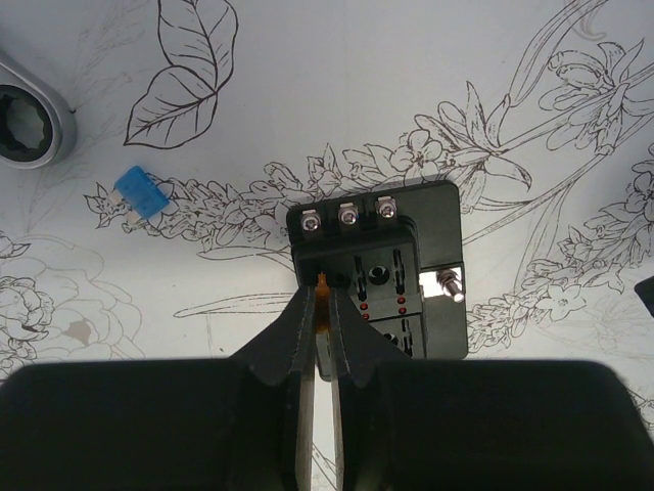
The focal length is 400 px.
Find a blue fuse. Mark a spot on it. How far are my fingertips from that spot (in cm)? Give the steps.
Where the fingertips would meet: pixel (310, 295), depth ~ 15.0 cm
Blue fuse: pixel (146, 199), depth ~ 16.0 cm
Ahead = object depth - fingertip depth = 16.0 - 15.0 = 1.0 cm
Right of the fingertips ~ -6.6 cm
Down from the fingertips ~ -3.7 cm
Distance = sqrt(ahead**2 + right**2 + down**2) = sqrt(1.0**2 + (-6.6)**2 + (-3.7)**2) = 7.6 cm
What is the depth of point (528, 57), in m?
0.148
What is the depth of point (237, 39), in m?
0.144
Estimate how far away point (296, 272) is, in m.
0.155
